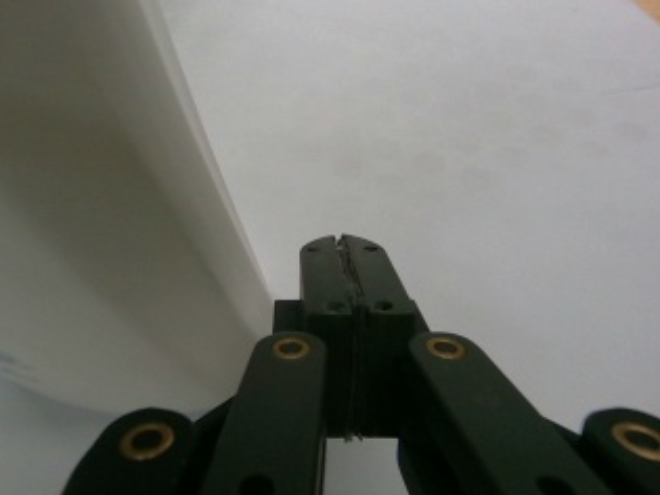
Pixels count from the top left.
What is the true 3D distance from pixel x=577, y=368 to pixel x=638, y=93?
12.2 cm.

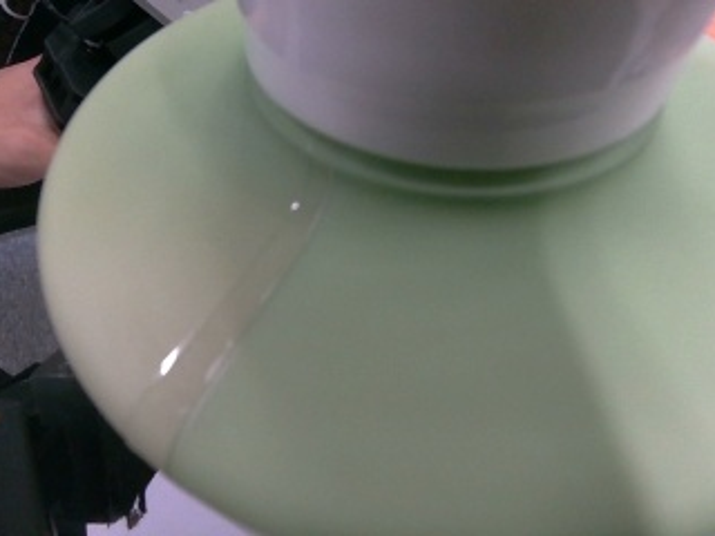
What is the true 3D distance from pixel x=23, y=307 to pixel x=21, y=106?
105.9 cm.

